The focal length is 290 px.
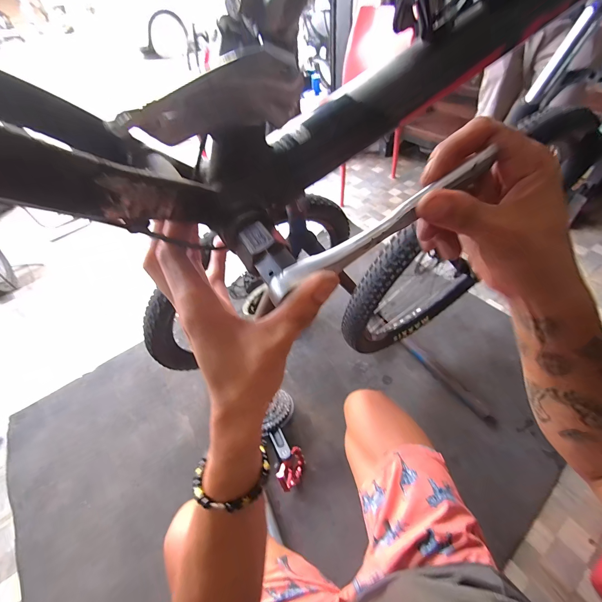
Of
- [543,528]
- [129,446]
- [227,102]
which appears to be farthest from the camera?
[129,446]

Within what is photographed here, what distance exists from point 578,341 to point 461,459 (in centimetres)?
86.0

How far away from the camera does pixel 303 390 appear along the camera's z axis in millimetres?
1061

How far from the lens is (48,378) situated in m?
1.357

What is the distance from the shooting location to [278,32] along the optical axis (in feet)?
0.462

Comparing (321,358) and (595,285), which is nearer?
(321,358)

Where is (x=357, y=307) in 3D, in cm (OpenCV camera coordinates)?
(11.1, 1.2, 57.7)

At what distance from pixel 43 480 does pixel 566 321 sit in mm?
1385

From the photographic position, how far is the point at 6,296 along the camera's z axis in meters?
1.560

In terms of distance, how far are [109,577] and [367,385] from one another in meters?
0.910

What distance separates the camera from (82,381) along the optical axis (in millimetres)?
1156

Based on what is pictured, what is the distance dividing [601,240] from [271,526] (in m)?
1.887

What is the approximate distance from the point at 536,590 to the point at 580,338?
857 mm

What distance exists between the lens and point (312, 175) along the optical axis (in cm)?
25.3

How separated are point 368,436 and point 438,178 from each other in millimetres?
595

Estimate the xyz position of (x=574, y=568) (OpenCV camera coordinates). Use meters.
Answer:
(0.660, 0.645, 0.711)

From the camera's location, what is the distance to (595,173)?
1274 millimetres

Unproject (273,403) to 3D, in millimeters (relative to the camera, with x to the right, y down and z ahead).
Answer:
(-86, 324, 933)

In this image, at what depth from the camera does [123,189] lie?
146 millimetres

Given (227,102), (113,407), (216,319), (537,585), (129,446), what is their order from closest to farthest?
1. (227,102)
2. (216,319)
3. (537,585)
4. (129,446)
5. (113,407)

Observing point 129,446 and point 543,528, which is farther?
point 129,446

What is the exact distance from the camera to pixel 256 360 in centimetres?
19.4

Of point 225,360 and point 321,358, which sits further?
point 321,358
